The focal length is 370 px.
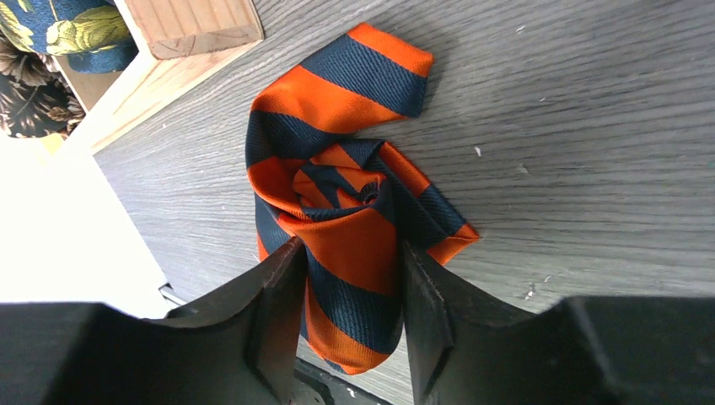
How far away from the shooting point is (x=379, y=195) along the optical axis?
0.413 feet

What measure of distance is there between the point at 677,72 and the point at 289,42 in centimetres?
12.4

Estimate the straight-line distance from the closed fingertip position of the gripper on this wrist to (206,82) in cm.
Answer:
12.8

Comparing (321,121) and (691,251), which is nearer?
(691,251)

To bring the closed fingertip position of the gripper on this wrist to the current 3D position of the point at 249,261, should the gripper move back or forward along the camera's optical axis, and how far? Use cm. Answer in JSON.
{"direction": "forward", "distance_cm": 13.5}

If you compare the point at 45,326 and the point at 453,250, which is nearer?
the point at 45,326

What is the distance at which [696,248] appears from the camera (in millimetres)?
90

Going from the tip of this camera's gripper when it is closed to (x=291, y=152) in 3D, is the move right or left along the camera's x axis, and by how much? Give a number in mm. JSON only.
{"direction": "left", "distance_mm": 23}

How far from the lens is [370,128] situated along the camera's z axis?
13.9cm

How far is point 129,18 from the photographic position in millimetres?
118

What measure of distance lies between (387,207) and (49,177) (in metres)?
0.533

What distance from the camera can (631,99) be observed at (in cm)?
8.5

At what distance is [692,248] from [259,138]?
0.434 feet

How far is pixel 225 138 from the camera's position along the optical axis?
217 mm

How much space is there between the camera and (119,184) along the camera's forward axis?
0.431m

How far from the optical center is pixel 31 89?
0.193 meters

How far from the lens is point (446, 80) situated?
11.2cm

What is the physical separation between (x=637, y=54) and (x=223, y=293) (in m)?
0.111

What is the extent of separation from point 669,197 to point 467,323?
67mm

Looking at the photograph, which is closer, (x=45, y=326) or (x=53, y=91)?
(x=45, y=326)

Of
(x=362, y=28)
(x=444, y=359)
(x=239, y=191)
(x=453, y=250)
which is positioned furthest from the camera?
(x=239, y=191)

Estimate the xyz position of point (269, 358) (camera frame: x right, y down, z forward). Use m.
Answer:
(-0.022, 0.039, 0.091)

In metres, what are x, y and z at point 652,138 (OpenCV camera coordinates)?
(0.070, -0.016, 0.086)

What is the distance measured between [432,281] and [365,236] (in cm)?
2.9

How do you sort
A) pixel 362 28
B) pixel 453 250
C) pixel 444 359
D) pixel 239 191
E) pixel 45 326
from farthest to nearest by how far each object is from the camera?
pixel 239 191 → pixel 453 250 → pixel 362 28 → pixel 444 359 → pixel 45 326

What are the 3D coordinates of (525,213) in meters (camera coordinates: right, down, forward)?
(0.054, 0.003, 0.116)

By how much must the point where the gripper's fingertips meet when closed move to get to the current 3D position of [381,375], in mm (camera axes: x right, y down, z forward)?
(18, 92, 86)
